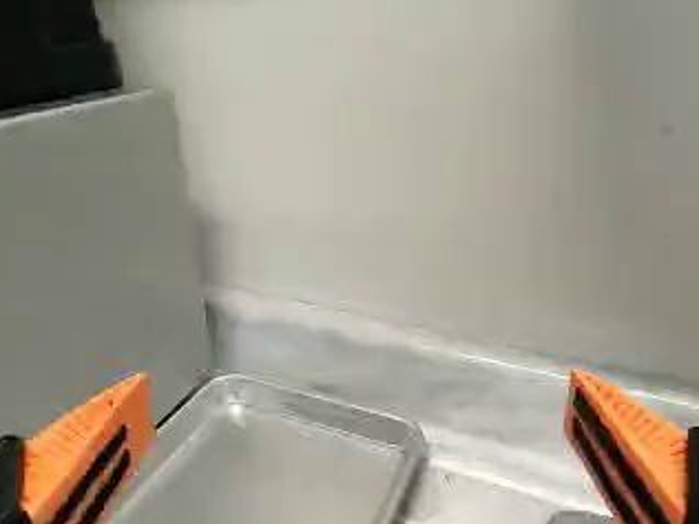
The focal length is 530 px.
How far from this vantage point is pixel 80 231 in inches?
15.06

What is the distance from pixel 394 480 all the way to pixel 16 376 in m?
0.307

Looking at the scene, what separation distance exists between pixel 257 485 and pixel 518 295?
0.291 metres

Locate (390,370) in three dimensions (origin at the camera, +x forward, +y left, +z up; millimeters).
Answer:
(527, -41, -110)

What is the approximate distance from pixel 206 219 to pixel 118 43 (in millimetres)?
193

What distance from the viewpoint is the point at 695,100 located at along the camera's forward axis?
1.192 ft

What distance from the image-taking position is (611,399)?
15.3cm

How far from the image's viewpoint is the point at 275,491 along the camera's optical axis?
46.5 cm

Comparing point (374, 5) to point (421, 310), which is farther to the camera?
point (421, 310)

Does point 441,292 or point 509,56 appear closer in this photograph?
point 509,56

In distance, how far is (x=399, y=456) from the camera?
490mm

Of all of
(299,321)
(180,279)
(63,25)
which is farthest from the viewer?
(299,321)

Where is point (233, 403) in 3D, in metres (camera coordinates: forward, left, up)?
(0.566, 0.124, -0.154)

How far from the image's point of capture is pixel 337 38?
0.441 meters

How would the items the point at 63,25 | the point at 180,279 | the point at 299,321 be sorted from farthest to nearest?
the point at 299,321 → the point at 180,279 → the point at 63,25

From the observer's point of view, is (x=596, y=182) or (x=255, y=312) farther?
(x=255, y=312)

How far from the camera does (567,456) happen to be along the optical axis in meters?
0.481

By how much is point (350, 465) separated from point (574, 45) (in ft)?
1.299

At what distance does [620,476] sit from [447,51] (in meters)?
0.350

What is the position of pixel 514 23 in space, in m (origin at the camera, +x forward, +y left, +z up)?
(0.386, -0.121, 0.174)

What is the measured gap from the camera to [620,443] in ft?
0.460

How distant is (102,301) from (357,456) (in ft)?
0.872

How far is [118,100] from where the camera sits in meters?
0.396
